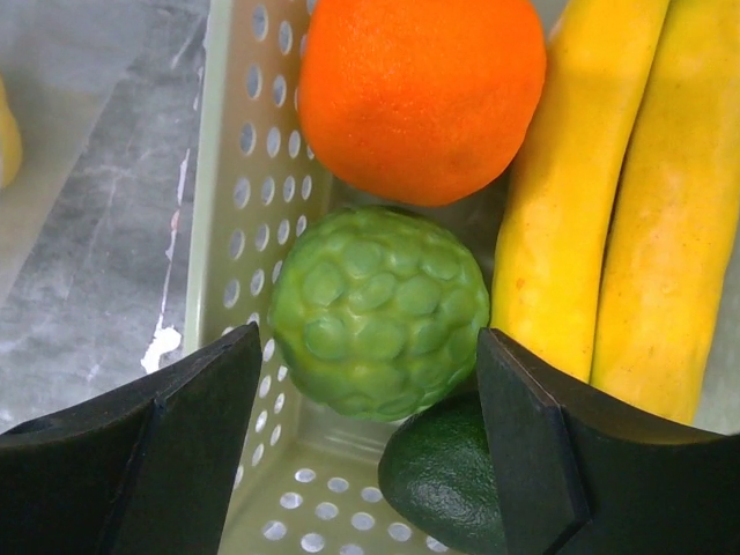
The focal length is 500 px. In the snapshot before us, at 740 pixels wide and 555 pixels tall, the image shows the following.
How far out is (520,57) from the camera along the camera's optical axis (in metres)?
0.13

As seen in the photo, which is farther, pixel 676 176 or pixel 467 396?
pixel 467 396

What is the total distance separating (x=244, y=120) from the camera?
134mm

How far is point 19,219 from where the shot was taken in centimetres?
24.6

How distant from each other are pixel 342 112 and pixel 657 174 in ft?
0.32

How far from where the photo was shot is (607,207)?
0.513ft

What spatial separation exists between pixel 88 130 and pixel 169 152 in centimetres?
4.1

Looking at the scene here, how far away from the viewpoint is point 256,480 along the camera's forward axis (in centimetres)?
20.0

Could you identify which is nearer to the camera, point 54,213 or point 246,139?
point 246,139

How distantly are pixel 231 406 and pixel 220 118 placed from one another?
0.07 metres

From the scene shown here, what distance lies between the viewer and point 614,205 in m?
0.16

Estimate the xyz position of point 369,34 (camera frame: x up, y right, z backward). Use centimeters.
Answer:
(6.0, 0.0, -12.3)

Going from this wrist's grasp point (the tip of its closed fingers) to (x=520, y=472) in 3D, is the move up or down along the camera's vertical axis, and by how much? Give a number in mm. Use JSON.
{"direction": "down", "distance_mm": 21}

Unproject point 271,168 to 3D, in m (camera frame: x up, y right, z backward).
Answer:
(0.033, -0.030, -0.154)

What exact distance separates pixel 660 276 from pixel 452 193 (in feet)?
0.22

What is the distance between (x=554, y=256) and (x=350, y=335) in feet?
0.22

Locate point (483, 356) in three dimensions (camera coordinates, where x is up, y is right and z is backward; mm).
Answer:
(-21, 31, -134)

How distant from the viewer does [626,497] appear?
0.186ft

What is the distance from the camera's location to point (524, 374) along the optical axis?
10.1 cm

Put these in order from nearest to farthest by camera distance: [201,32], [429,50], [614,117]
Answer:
[429,50], [614,117], [201,32]

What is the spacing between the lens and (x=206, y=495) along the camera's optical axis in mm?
108

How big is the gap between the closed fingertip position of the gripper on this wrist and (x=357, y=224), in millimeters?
36

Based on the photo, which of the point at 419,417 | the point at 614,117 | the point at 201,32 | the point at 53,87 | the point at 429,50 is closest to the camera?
the point at 429,50

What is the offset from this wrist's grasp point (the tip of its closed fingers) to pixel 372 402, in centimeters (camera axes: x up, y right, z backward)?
(-2.0, 0.1, -0.2)

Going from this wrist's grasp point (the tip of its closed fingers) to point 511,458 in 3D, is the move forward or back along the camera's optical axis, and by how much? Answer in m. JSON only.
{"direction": "back", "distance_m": 0.042}

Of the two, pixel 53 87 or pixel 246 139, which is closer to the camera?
pixel 246 139

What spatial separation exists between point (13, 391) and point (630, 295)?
0.978ft
